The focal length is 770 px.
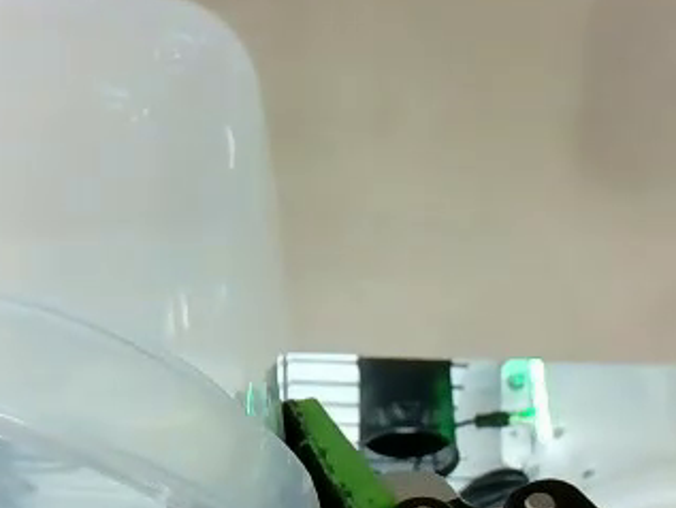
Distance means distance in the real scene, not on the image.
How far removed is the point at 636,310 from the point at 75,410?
1.183ft

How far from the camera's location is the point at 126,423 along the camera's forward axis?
91mm

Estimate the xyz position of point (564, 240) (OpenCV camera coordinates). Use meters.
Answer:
(0.109, -0.007, 0.361)

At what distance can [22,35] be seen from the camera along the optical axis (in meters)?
0.258

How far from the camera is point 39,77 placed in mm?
258

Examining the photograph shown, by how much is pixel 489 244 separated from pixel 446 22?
0.385 ft

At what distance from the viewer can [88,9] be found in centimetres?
26.5

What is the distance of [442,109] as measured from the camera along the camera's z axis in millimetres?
314

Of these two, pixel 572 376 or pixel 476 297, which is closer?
pixel 476 297

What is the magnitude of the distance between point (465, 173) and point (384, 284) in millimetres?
76

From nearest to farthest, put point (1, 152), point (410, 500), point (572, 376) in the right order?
point (410, 500)
point (1, 152)
point (572, 376)

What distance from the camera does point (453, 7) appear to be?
28.2cm

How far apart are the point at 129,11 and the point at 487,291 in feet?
0.718

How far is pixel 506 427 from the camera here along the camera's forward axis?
23.89 inches

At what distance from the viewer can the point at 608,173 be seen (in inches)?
13.13

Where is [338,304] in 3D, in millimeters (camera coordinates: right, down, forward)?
(0, 25, 391)

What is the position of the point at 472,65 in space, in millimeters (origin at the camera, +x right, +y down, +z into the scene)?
(54, -75, 300)

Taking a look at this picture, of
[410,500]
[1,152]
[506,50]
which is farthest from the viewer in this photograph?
[506,50]

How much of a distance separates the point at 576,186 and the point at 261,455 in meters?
0.271

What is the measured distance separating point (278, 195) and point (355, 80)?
6.8 cm

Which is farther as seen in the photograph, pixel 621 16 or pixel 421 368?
pixel 421 368

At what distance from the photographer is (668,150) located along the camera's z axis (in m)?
0.325

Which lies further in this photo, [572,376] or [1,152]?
[572,376]
